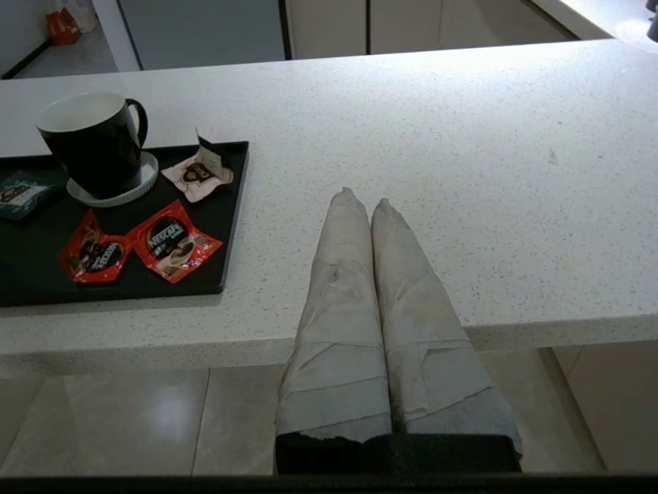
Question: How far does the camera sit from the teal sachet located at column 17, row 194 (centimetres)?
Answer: about 49 cm

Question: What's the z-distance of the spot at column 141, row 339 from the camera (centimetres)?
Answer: about 35 cm

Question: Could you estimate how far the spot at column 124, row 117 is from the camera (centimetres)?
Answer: about 45 cm

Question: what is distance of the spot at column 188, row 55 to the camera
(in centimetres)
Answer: about 169 cm

